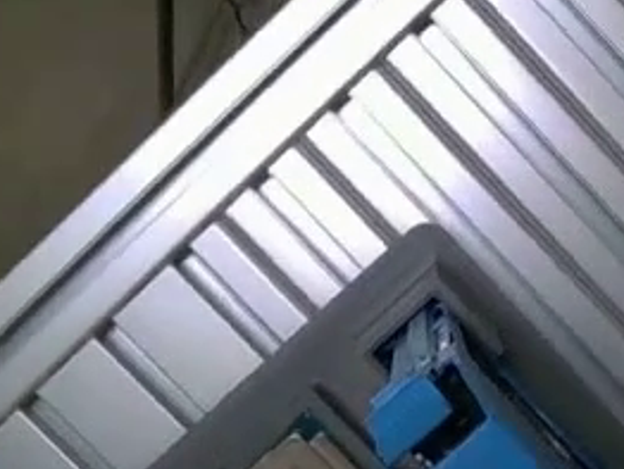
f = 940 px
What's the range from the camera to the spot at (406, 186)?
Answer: 34.0 centimetres
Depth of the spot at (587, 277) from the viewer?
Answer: 33.2 centimetres
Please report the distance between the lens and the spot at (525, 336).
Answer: 33.0 centimetres
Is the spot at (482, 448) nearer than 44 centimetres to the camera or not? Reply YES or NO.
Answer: YES
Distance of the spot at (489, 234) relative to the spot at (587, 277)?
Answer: 3.9 centimetres
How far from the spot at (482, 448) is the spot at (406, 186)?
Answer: 17.1 centimetres
